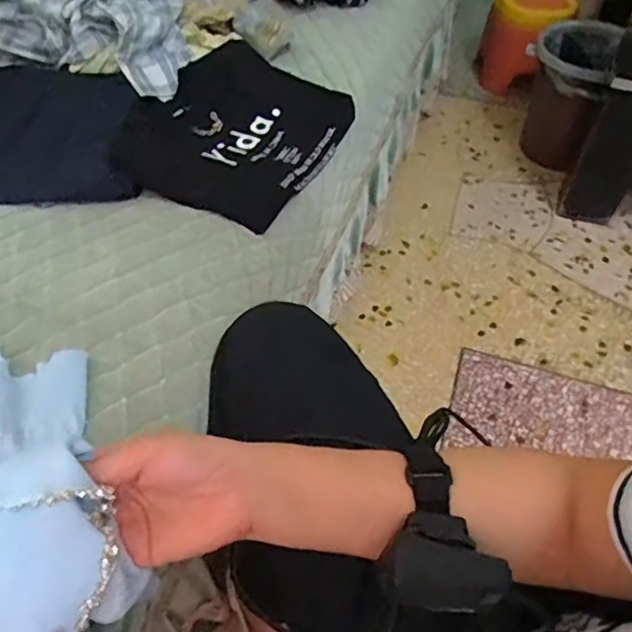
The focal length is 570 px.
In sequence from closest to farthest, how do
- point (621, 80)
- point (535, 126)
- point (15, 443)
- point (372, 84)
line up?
point (15, 443) → point (372, 84) → point (621, 80) → point (535, 126)

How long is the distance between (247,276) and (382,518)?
389mm

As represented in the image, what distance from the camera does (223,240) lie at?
0.702 meters

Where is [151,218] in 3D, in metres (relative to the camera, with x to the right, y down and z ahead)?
(-0.204, -0.121, 0.711)

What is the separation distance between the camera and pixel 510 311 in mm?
1207

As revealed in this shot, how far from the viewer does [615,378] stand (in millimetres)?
1100

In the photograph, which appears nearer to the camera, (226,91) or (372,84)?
(226,91)

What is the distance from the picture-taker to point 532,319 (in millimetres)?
1193

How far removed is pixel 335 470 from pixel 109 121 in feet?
2.061

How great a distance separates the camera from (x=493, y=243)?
1317 mm

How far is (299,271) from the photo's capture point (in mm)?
792

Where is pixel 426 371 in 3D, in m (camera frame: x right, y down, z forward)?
(0.217, 0.109, 1.118)

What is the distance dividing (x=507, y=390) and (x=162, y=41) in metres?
0.839

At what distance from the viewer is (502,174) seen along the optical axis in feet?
4.756

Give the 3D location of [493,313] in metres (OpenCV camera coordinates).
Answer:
(0.375, -0.005, 1.207)

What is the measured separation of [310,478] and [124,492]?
0.112m

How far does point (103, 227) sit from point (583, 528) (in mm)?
599

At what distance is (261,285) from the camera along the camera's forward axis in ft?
2.228

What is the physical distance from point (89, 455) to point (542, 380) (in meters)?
0.949

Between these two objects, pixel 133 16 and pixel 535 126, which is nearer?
pixel 133 16

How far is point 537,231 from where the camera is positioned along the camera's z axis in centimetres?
134.5

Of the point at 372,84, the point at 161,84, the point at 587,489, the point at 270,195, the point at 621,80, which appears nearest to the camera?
the point at 587,489

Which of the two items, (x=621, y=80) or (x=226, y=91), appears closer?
(x=226, y=91)
